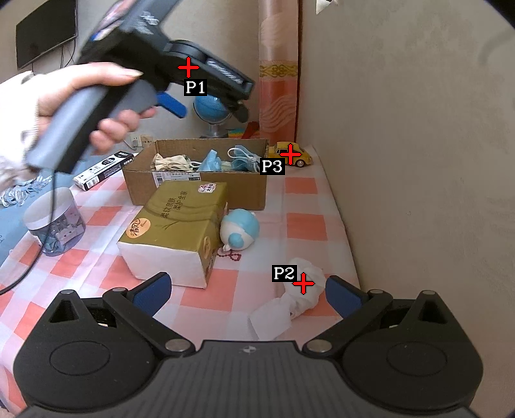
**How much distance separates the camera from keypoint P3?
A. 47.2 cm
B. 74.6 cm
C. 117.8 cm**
A. 47.2 cm

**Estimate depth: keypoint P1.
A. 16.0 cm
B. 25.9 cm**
A. 16.0 cm

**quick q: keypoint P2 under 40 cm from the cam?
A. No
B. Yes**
B. Yes

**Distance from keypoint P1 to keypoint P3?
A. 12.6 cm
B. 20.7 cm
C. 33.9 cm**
C. 33.9 cm

